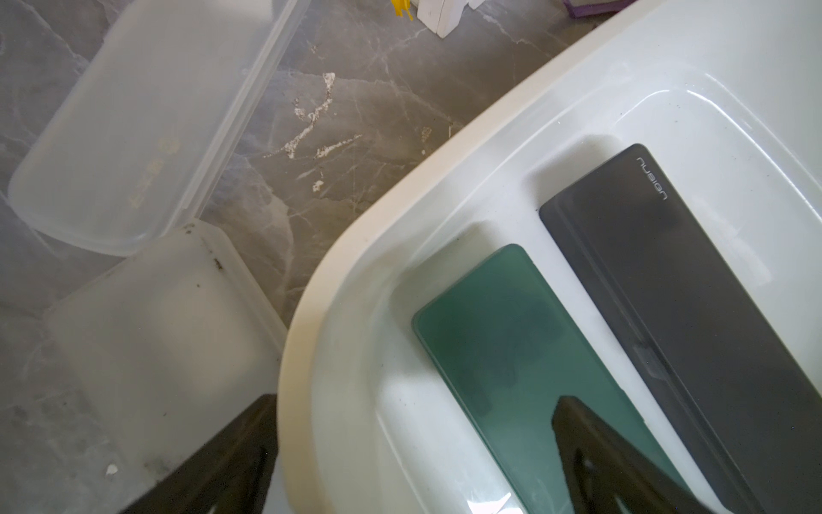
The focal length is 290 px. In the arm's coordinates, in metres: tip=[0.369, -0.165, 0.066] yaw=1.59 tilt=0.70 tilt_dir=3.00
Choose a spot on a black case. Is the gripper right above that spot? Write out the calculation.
Black case: at (740, 402)
Spot straight below the gripper: (398, 376)
Offset right in the picture ≈ 0.180 m
Offset up in the picture ≈ -0.013 m
Picture right, in the arm's axes = (cos(yaw), sin(yaw)) = (cos(1.59), sin(1.59)) = (-0.019, 1.000)
Picture up, in the arm's axes = (-sin(yaw), cos(yaw)) = (-1.000, -0.019)
Move = offset right × picture right + offset up × picture up = 0.180 × (-0.019, 1.000) + (-0.013) × (-1.000, -0.019) = (0.010, 0.180) m
Target = tip + move = (0.369, -0.165) + (0.010, 0.180) = (0.379, 0.015) m
Distance to move = √(0.010² + 0.180²) = 0.180 m
Lined up (within 0.02 m)? 0.180 ≥ 0.02, so no
